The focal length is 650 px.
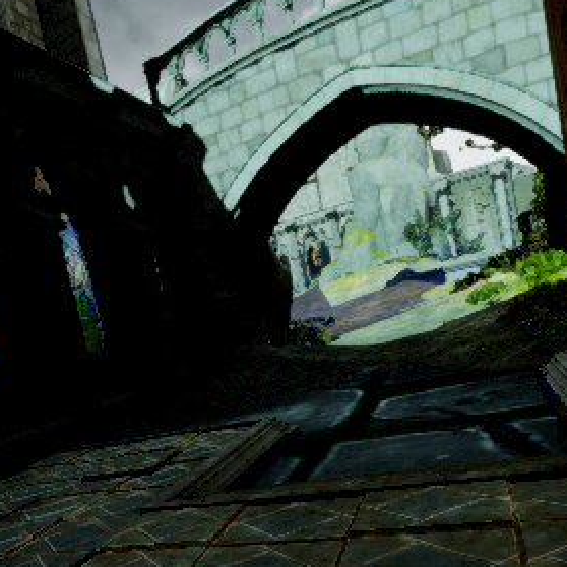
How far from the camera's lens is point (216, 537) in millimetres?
3747

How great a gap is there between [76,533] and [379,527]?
7.36ft

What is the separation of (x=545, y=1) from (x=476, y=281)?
63.8ft

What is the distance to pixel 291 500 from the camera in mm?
4241

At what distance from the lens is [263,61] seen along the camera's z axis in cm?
1574

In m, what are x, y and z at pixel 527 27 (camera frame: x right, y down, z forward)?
(4.20, -4.44, 14.57)

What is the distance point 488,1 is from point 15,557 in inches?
547

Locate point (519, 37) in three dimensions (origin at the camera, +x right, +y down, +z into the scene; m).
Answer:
(4.08, -4.29, 14.60)

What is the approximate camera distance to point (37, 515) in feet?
16.7

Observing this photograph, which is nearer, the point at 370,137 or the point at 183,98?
the point at 183,98

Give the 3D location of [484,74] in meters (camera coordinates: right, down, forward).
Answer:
(3.56, -3.73, 14.68)

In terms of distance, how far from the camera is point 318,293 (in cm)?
4635

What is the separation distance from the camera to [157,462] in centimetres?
614

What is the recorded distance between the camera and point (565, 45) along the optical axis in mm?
1224

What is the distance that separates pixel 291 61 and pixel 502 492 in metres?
13.2

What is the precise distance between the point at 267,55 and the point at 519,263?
7895mm

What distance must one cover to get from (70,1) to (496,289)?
1232 cm

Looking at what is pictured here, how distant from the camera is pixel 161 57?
54.0ft

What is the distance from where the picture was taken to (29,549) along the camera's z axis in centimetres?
410
